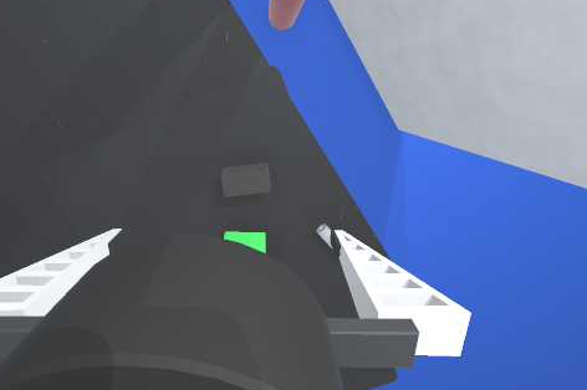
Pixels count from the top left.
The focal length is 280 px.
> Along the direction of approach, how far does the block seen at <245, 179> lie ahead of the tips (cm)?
That'd be 23 centimetres.
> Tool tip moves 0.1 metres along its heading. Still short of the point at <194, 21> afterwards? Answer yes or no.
Yes.
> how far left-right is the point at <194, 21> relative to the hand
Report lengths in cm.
My estimate is 7 centimetres left.
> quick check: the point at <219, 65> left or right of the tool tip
I'm going with left.
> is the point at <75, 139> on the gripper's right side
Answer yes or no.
No.
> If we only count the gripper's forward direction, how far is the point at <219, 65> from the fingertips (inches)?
Still 11 inches.
